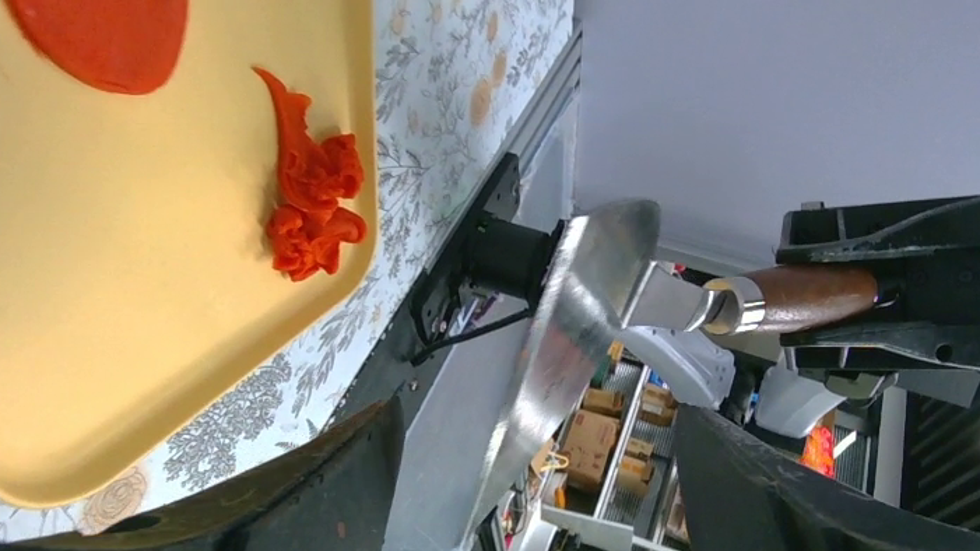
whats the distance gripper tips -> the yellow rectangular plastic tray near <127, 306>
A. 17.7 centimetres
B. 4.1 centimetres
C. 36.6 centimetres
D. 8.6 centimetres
A
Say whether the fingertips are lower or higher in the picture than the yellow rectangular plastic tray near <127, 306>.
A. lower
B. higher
A
